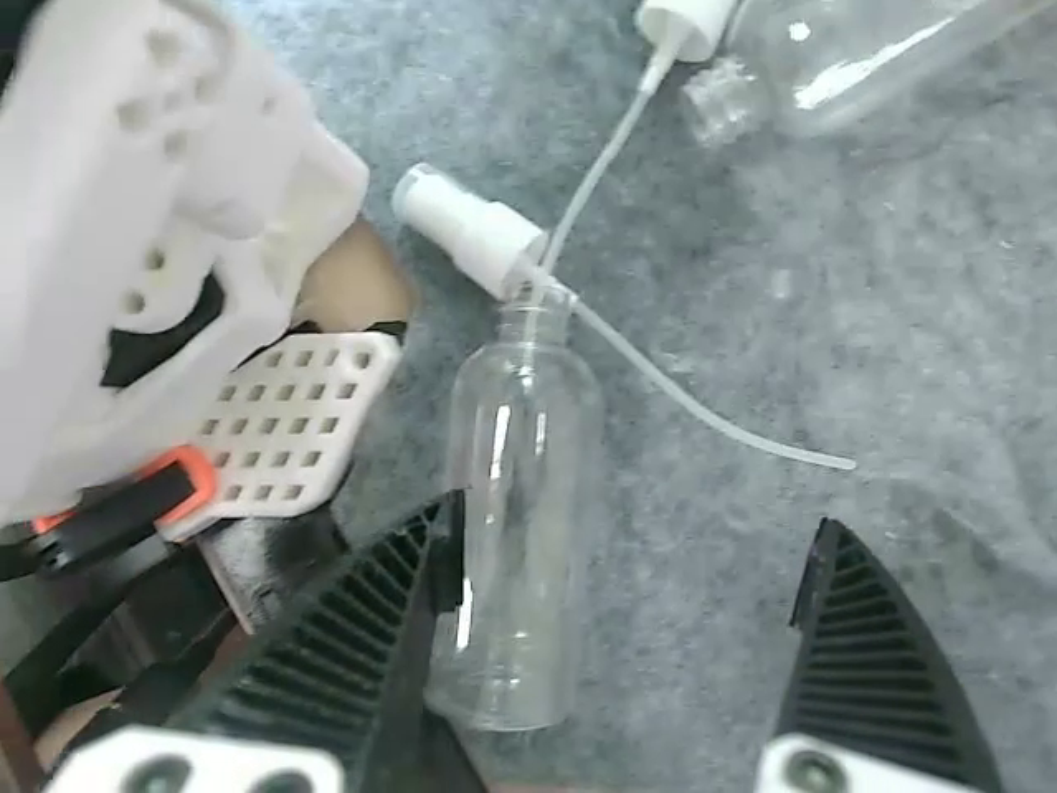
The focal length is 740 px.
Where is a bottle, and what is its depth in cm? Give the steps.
Position in the image: (526, 397)
Endpoints: (499, 730), (537, 290)
Size in pixels = √((537 - 499)² + (730 - 290)²) = 442 px
True size ≈ 12.6 cm
Distance from the camera = focal length · true size / size in pixels = 740 · 12.6 / 442 = 21.1 cm
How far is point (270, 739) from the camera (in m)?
0.081
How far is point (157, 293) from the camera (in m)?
0.153
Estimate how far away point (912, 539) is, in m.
0.215
